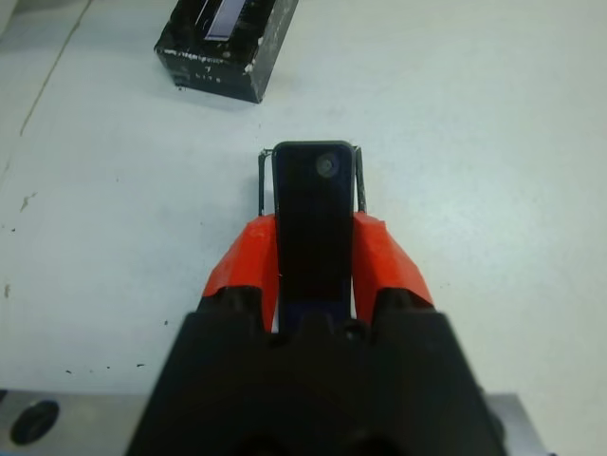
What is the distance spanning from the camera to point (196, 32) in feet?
0.464

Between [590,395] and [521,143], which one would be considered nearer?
[590,395]

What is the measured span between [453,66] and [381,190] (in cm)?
8.9

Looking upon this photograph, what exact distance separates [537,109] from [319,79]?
12.5cm

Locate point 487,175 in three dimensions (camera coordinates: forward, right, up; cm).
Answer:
(15.0, 9.3, 3.8)

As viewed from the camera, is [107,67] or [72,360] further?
[107,67]

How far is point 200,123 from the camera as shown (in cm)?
15.8

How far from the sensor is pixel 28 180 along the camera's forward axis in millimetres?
153

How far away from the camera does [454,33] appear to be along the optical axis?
0.169m

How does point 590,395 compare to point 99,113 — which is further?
point 99,113

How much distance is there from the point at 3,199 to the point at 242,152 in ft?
0.443

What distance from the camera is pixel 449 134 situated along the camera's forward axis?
15.5 cm

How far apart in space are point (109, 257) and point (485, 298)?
0.617 feet

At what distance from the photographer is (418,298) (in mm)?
72

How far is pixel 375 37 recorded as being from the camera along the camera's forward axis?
169 millimetres

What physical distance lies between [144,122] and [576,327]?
24.8 centimetres

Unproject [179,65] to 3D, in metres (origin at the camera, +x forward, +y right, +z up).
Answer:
(0.146, -0.069, 0.094)

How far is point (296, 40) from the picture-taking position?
169 mm

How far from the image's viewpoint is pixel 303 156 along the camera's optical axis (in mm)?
99

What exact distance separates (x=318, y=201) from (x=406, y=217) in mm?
62

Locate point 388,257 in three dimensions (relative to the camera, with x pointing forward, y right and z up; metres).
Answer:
(0.085, 0.023, -0.004)
